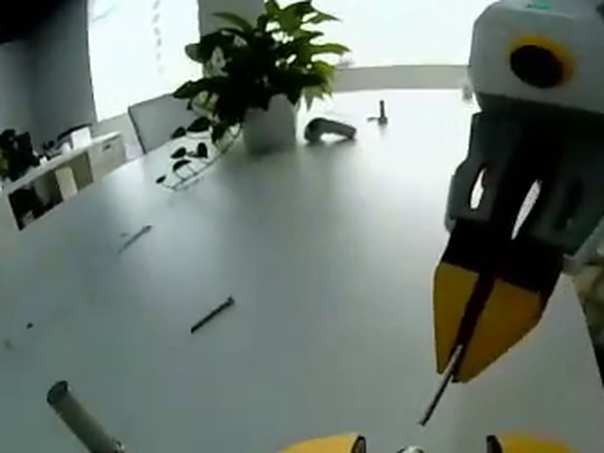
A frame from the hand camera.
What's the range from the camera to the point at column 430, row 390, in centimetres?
21.0cm.
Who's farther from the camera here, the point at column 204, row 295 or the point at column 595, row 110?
The point at column 204, row 295.
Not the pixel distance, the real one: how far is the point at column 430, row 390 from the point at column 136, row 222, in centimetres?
55.8cm.
